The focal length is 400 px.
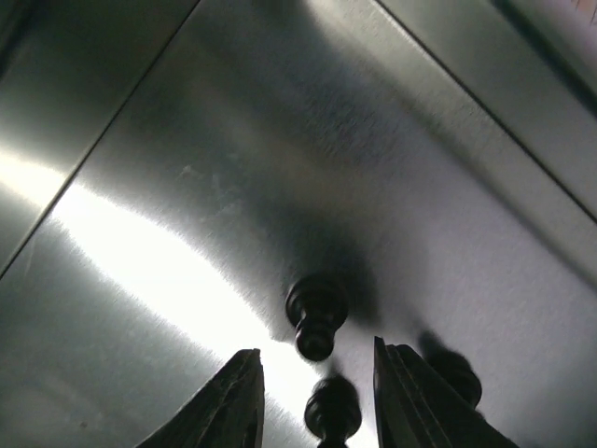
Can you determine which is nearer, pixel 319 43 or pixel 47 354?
pixel 319 43

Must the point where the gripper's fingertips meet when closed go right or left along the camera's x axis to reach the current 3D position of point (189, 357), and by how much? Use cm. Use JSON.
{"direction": "left", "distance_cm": 3.7}

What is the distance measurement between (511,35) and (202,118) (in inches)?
2.94

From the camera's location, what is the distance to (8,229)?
0.106 metres

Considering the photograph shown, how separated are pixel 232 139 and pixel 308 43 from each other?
1.10 inches

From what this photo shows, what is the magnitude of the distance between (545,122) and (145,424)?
0.136 m

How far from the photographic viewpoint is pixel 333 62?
9.1 centimetres

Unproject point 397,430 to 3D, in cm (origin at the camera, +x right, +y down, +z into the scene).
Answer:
(2.0, 4.2, 8.0)

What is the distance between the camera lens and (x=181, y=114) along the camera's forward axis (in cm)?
9.6

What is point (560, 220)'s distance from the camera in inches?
3.79

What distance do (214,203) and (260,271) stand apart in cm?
2.1

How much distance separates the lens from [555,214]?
96 millimetres

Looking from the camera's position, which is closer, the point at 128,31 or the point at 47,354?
the point at 128,31

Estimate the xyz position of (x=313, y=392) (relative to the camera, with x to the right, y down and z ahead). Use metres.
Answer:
(0.004, 0.047, 0.112)

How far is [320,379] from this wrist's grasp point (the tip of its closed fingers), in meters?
0.018

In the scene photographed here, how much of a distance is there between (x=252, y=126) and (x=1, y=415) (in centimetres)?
11.3

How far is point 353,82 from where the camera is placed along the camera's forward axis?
92mm

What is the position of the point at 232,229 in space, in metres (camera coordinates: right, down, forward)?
(-0.016, 0.001, 0.102)

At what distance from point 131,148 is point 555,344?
12.1 cm

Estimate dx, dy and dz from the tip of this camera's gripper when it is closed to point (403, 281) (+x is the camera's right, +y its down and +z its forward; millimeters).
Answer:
(20, -20, 8)

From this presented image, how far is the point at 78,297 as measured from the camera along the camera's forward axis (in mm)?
109

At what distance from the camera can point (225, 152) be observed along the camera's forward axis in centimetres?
9.8

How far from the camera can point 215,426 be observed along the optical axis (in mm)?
61

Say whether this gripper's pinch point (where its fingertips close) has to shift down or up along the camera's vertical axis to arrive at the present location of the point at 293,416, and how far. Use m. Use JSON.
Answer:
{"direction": "down", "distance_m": 0.021}

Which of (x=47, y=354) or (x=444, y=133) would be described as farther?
(x=47, y=354)
